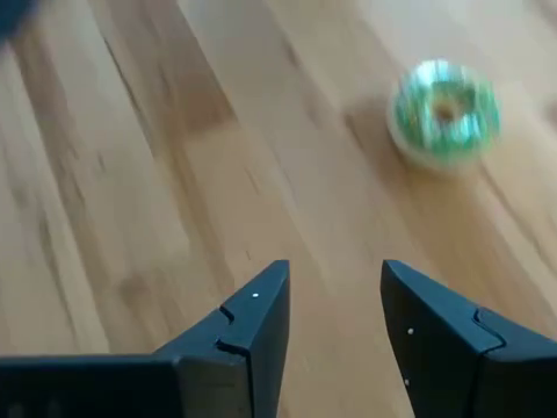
pixel (x=419, y=93) camera distance: 0.162 meters.
farther of pixel (x=38, y=65) and pixel (x=240, y=201): Pixel (x=38, y=65).
range to pixel (x=26, y=307): 0.157 meters.
Euclidean distance pixel (x=116, y=151) to pixel (x=240, y=201): 0.064 meters.
distance from pixel (x=179, y=62) to pixel (x=132, y=233): 0.092 meters.
pixel (x=116, y=151) range from camera: 0.180 meters.
pixel (x=179, y=62) depth from viewpoint: 0.197 meters.
